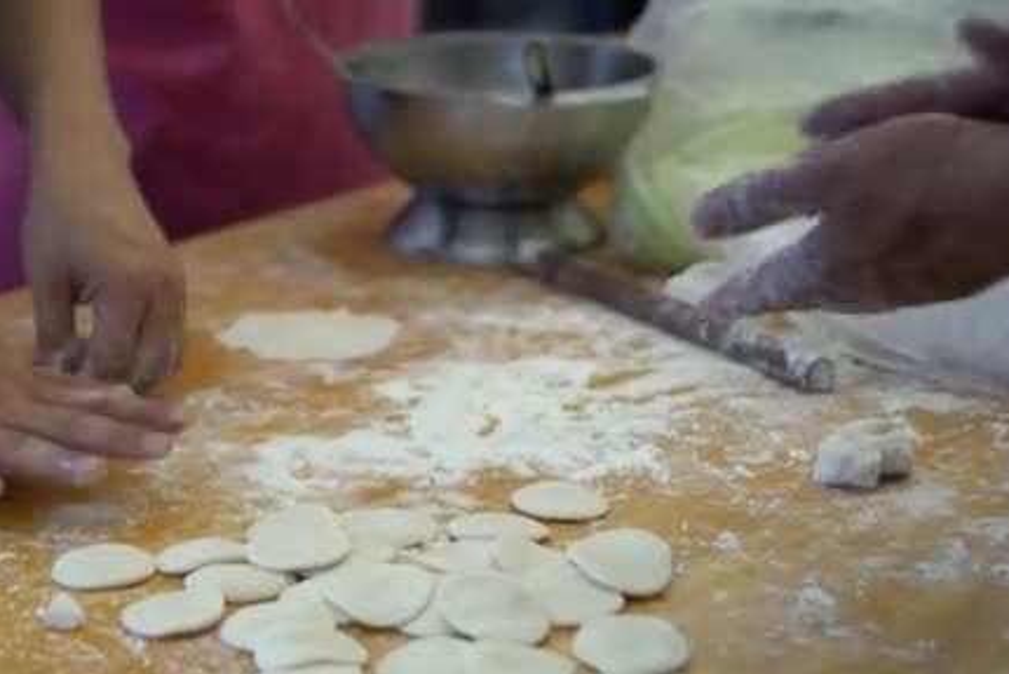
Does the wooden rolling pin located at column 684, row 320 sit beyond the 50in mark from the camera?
Yes
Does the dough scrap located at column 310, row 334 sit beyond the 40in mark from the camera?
Yes
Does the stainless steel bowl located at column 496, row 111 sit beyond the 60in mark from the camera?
Yes
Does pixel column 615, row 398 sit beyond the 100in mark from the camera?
No
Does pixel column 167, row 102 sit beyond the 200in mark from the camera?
No
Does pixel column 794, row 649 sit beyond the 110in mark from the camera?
No
